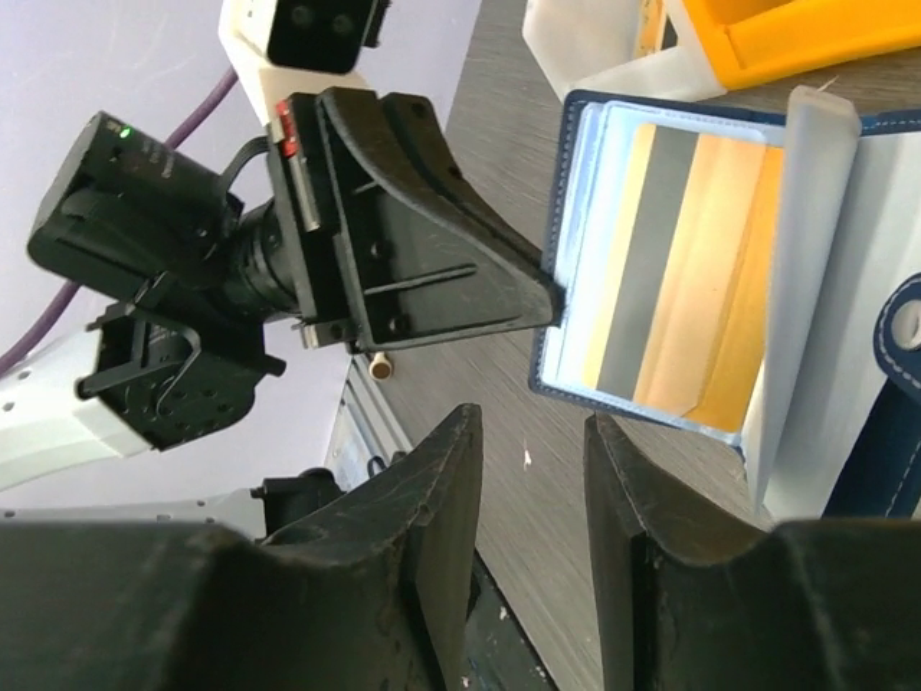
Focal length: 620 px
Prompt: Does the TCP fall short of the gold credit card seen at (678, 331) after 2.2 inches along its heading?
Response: no

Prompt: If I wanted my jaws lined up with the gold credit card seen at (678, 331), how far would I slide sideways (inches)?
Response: right 1.7

